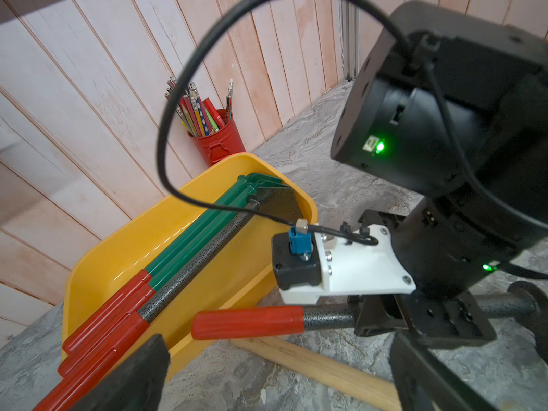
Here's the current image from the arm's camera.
How much farther forward along the approach axis is the glossy yellow storage box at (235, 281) than the fingertips? Roughly is fine.
Answer: 20 cm
Would you say the glossy yellow storage box is left or right of the gripper?
Answer: left
